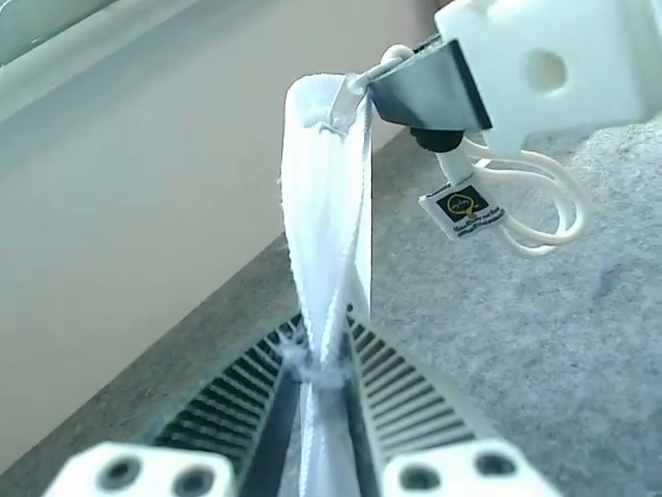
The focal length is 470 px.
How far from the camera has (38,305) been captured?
41.7 cm

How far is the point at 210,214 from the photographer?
1.594ft

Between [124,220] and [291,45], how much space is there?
243mm

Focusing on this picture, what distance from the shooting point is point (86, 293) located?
0.44 meters

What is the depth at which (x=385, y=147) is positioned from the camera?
0.61 m

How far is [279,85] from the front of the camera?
0.49 meters

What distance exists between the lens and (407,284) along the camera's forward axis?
0.38 meters

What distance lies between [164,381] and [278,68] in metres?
0.33

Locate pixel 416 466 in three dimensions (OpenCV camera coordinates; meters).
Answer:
(0.014, 0.036, 0.076)

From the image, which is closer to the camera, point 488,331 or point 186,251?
point 488,331

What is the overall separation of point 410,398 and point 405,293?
0.931ft

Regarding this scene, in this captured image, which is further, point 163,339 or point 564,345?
point 163,339

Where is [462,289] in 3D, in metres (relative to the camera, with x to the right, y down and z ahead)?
(0.098, 0.033, 0.350)

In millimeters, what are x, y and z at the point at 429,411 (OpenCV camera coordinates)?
(19, 32, 90)

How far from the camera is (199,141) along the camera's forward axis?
459 mm

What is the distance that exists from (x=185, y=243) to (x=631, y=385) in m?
0.39

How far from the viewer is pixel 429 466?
75 millimetres

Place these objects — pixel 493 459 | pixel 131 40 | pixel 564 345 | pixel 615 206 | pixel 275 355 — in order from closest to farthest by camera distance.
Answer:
pixel 493 459 < pixel 275 355 < pixel 564 345 < pixel 615 206 < pixel 131 40

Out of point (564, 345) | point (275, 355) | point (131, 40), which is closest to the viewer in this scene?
point (275, 355)

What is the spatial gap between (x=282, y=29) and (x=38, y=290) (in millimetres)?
338

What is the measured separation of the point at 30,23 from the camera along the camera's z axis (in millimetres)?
347

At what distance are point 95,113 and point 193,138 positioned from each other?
87mm
